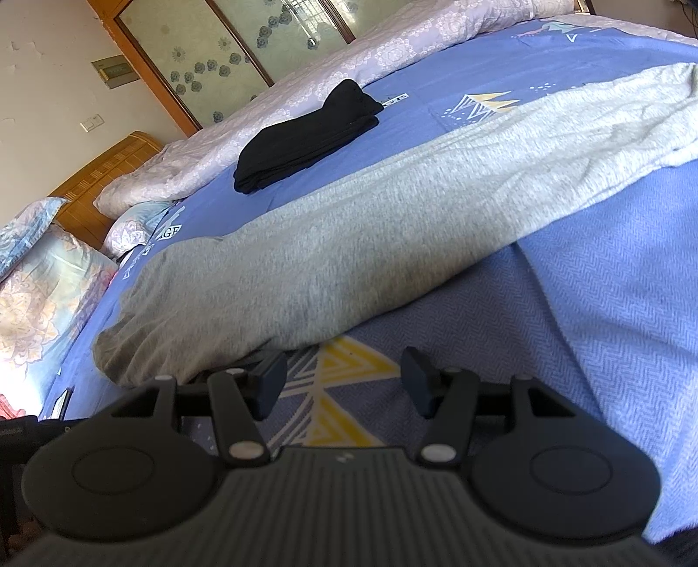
[request] How far does the spot at (x=359, y=401) lie from the point of view of this shot? In mm, please. Number only.
[reply] 152
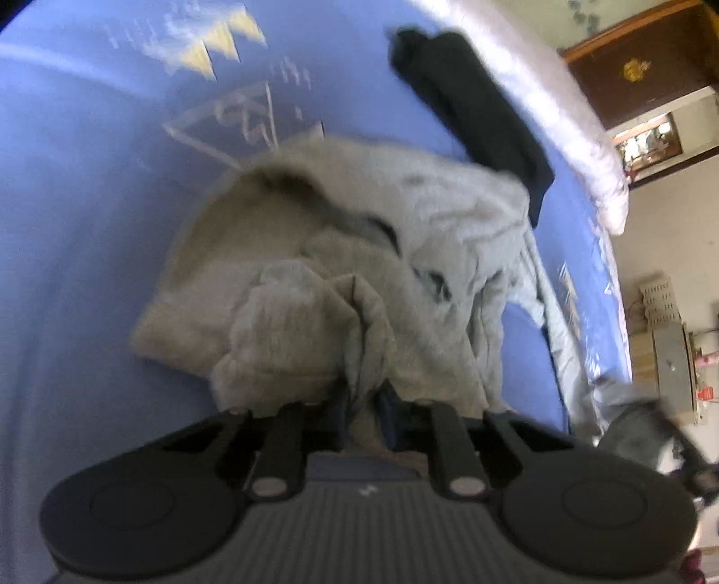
[request] How far does the spot at (x=525, y=92) lie from the point of view of this shot? In mm, please. Number only.
[reply] 615
